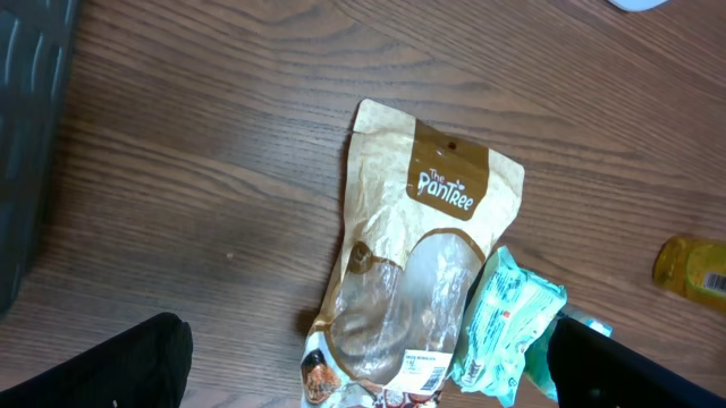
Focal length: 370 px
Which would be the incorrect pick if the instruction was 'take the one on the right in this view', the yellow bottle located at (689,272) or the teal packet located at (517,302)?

the teal packet

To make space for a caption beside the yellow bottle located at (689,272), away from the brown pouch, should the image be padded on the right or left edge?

right

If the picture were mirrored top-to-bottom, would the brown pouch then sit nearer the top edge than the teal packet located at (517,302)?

no

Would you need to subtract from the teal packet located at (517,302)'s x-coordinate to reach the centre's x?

yes

